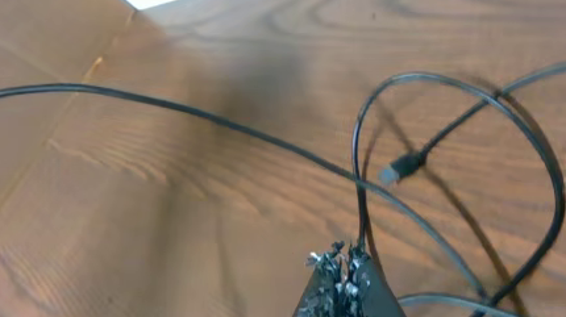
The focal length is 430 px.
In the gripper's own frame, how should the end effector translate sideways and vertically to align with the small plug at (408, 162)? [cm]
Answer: right: 5.6 centimeters, down: 7.3 centimeters
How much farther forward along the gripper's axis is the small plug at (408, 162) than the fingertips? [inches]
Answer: roughly 8.2 inches
